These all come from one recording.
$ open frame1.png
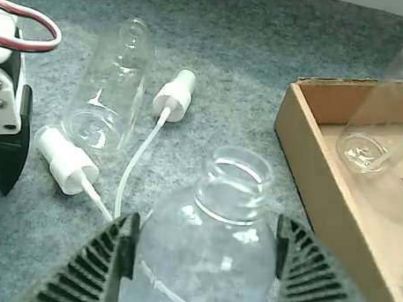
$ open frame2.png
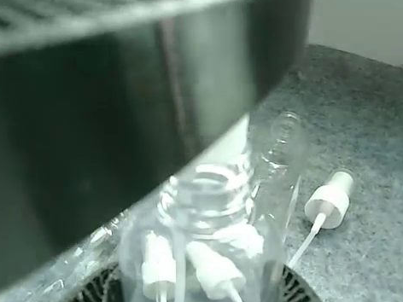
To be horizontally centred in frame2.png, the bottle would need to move left.
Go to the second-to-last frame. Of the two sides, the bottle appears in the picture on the left.
